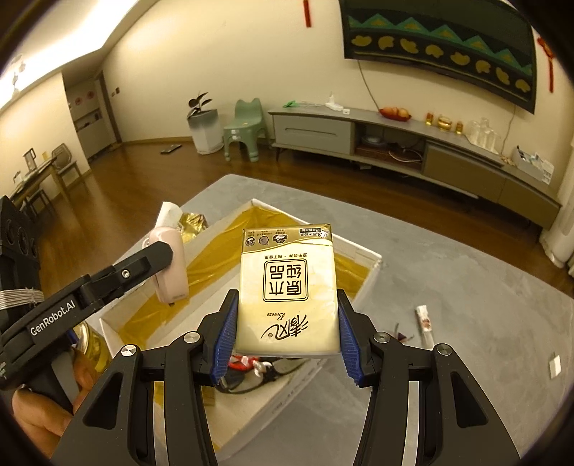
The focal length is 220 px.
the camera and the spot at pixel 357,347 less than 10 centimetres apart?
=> Yes.
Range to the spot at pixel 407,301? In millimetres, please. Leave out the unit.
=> 316
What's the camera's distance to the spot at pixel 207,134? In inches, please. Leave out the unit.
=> 77.8
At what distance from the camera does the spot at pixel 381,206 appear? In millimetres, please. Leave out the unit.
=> 1243
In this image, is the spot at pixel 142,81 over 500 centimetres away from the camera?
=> No.
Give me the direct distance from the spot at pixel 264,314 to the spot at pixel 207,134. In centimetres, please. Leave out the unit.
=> 229.0
